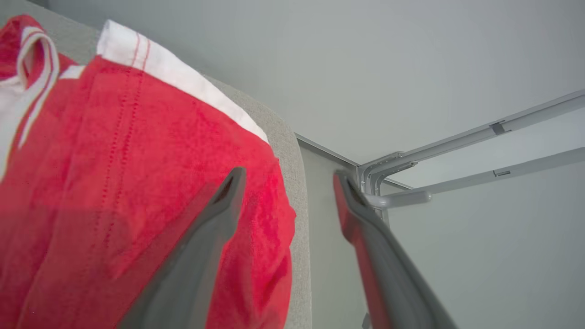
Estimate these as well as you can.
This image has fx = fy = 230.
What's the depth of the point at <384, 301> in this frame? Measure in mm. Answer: The point at <384, 301> sits about 57 mm away.
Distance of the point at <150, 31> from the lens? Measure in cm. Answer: Its depth is about 42.5 cm.
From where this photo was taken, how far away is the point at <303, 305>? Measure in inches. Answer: That's 10.6 in.
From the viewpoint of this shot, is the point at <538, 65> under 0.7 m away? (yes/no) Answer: yes
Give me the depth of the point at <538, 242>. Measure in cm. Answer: Roughly 56.2 cm from the viewpoint.
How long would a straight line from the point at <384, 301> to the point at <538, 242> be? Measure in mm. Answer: About 837 mm, straight-line.
